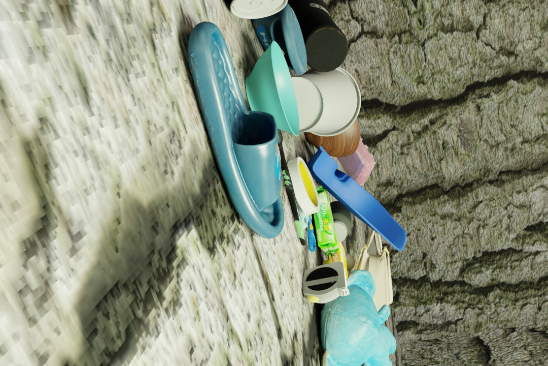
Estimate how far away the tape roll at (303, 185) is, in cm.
74.9
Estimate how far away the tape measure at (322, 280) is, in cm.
66.6
